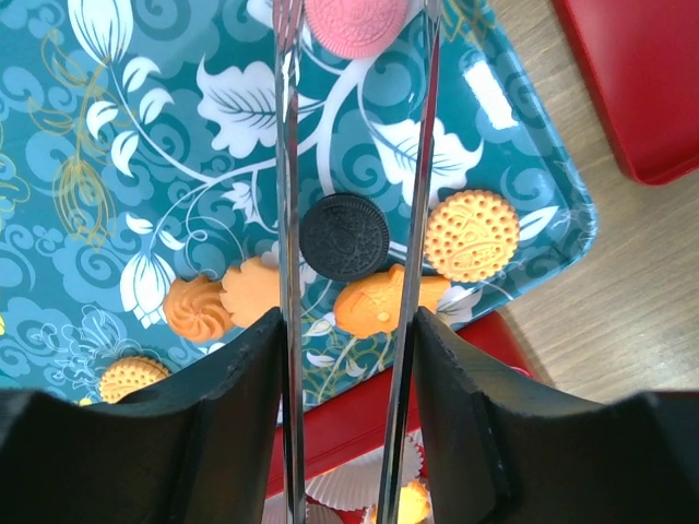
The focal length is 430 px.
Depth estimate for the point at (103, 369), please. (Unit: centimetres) 27.1
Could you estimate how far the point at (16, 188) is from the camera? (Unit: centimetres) 22.7
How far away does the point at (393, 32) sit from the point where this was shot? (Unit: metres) 0.185
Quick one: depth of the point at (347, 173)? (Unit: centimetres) 21.2
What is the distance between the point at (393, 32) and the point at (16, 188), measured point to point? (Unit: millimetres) 212
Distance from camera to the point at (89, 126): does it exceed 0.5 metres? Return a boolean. false
